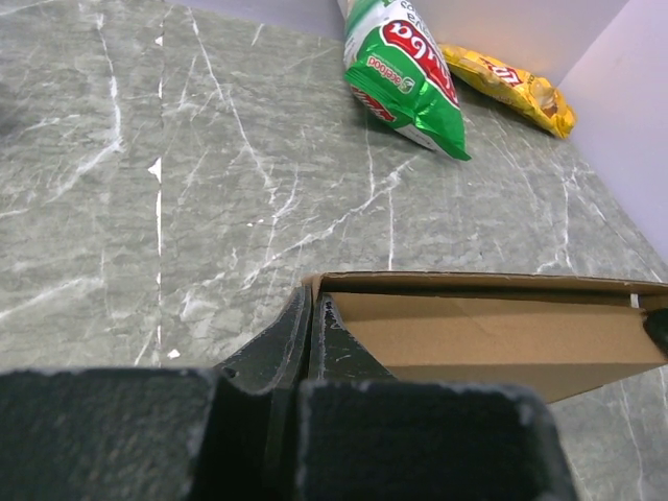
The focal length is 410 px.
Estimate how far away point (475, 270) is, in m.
0.390
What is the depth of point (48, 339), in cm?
23.6
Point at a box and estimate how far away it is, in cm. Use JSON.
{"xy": [565, 336], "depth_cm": 18.7}
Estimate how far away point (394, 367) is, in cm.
15.9
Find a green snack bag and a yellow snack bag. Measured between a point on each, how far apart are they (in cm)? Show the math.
Green snack bag: pixel (398, 73), depth ≈ 39.8 cm
Yellow snack bag: pixel (527, 93), depth ≈ 57.7 cm
Difference in the image plane ≈ 22.0 cm
Depth difference = 57.7 - 39.8 = 17.9 cm
Total distance = √(difference in the image plane² + depth difference²) = √(22.0² + 17.9²) = 28.4 cm
